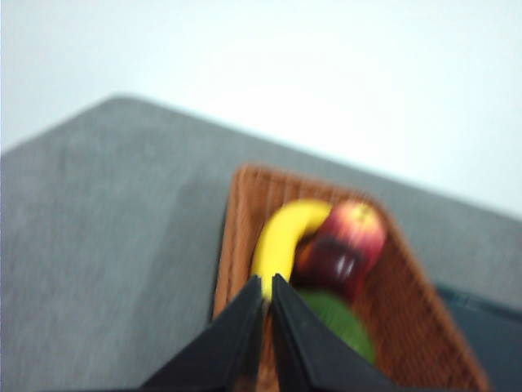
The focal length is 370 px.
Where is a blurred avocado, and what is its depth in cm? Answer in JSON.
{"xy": [338, 322], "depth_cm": 26.2}
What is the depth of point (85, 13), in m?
0.658
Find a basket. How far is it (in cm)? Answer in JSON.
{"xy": [408, 319], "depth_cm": 32.9}
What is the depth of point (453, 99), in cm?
69.4
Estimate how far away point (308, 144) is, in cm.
75.4
